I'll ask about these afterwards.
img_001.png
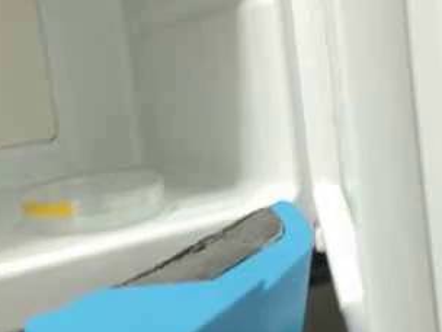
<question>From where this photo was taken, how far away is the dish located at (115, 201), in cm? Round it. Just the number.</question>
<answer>37</answer>
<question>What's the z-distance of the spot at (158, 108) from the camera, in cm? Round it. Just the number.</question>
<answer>56</answer>
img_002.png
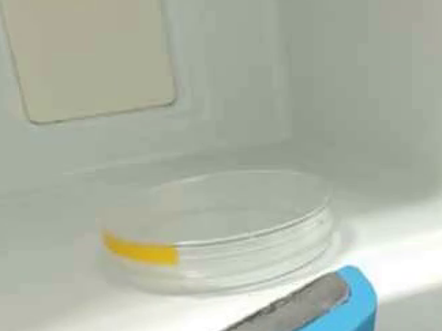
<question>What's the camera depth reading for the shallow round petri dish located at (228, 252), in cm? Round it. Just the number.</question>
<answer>19</answer>
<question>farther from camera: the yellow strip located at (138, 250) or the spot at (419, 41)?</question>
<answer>spot at (419, 41)</answer>
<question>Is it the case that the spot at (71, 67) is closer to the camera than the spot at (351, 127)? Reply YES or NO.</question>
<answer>NO.</answer>
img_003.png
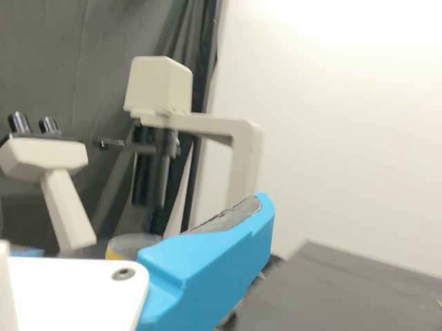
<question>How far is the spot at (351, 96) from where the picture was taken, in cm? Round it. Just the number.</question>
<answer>86</answer>
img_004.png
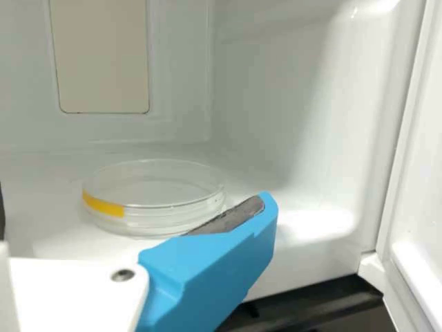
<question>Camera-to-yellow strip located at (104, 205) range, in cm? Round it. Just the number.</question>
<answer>17</answer>
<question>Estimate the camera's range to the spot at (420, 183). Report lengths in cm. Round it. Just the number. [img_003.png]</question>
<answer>78</answer>
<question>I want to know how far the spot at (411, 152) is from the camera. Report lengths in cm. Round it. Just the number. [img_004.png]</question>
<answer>16</answer>
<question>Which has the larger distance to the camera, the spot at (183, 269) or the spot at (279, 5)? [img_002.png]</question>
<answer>spot at (279, 5)</answer>
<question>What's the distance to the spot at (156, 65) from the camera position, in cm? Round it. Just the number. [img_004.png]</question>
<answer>37</answer>
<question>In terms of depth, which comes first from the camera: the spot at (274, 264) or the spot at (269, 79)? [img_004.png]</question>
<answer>spot at (274, 264)</answer>
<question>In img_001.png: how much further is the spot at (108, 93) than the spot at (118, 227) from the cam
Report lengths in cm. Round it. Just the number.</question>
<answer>24</answer>
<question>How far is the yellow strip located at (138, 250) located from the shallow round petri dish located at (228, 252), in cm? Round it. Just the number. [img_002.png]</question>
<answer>3</answer>
